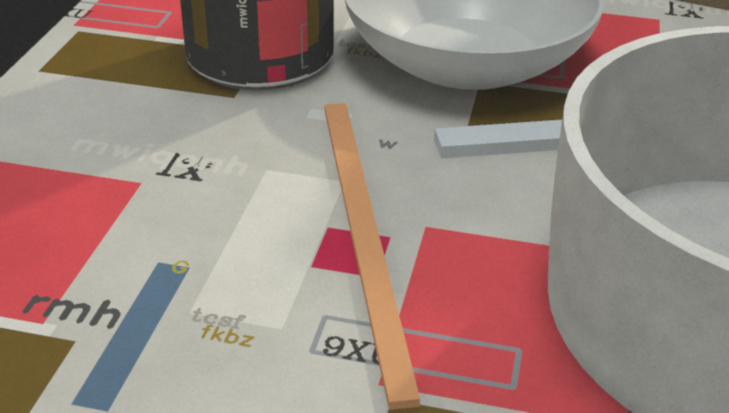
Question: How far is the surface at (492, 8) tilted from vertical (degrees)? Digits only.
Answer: 51

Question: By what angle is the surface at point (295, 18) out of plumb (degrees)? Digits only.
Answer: 0

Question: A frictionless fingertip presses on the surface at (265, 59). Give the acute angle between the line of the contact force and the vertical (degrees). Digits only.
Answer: 90

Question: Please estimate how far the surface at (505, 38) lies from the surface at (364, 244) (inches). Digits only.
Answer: 6.6

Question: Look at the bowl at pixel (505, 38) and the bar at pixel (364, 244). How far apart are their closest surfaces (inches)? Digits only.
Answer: 1.0

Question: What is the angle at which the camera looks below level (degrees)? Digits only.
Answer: 37

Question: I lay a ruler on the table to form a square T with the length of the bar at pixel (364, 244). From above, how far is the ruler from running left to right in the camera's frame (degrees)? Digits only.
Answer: 9

